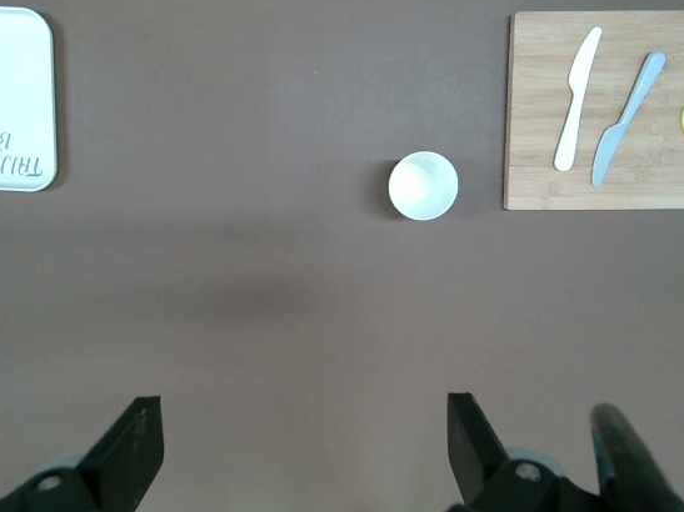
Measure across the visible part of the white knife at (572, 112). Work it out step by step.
Physical size ≈ 17.0 cm
Edges: (560, 170), (590, 30)
Size in the image = √((590 - 560)² + (170 - 30)²) = 143 px
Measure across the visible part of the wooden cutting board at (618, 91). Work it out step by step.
Physical size ≈ 23.6 cm
Edges: (618, 11), (618, 207)
Size in the image = 207 - 11 = 196 px
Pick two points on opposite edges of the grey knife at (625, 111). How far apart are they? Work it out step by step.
Physical size ≈ 16.5 cm
Edges: (591, 177), (658, 51)
Size in the image = √((658 - 591)² + (177 - 51)²) = 143 px
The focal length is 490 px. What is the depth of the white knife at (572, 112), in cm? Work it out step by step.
Depth = focal length · physical size / size in the image = 490 · 17.0 / 143 = 58.3 cm
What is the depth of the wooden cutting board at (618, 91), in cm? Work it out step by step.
Depth = focal length · physical size / size in the image = 490 · 23.6 / 196 = 59.0 cm
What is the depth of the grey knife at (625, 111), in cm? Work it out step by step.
Depth = focal length · physical size / size in the image = 490 · 16.5 / 143 = 56.5 cm
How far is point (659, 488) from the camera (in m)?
0.095
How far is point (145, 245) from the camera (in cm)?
62.5
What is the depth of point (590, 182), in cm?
59.9
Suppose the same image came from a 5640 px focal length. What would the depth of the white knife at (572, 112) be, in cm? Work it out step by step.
Depth = focal length · physical size / size in the image = 5640 · 17.0 / 143 = 670.5 cm
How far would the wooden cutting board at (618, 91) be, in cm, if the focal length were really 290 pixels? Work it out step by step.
Depth = focal length · physical size / size in the image = 290 · 23.6 / 196 = 34.9 cm
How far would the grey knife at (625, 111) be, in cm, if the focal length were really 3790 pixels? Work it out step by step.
Depth = focal length · physical size / size in the image = 3790 · 16.5 / 143 = 437.3 cm
